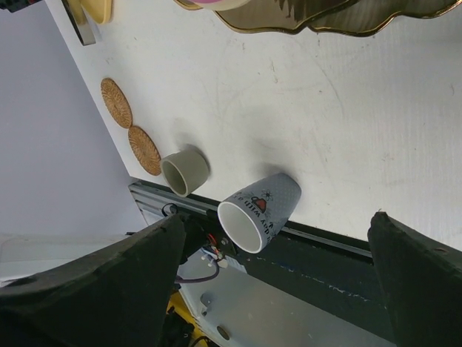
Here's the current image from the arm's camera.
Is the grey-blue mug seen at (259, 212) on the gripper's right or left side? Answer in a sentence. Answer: The grey-blue mug seen at (259, 212) is positioned to the gripper's left.
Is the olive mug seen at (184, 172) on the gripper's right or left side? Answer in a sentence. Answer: The olive mug seen at (184, 172) is positioned to the gripper's left.
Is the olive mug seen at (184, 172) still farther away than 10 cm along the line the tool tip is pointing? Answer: yes
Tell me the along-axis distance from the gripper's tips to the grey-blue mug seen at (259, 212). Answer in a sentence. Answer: Ignoring sideways offset, the grey-blue mug seen at (259, 212) is ahead of the fingertips along the tool axis by 107 mm.
